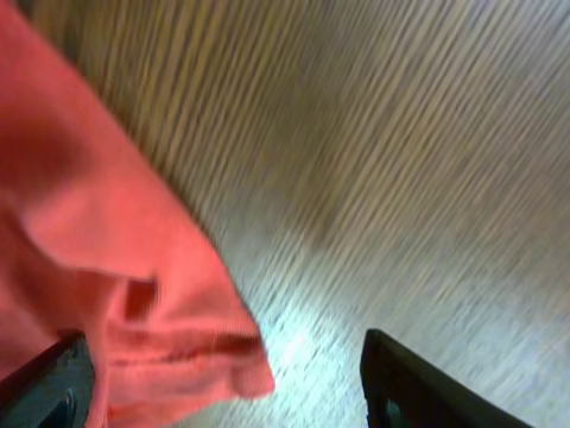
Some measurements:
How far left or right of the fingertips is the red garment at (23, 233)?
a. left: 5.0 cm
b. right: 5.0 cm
a.
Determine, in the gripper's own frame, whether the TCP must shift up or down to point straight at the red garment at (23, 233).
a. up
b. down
a.
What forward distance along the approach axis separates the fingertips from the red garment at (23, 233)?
1.3 cm
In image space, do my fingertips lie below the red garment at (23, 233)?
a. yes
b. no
a.
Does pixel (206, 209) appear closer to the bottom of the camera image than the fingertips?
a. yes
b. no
b.
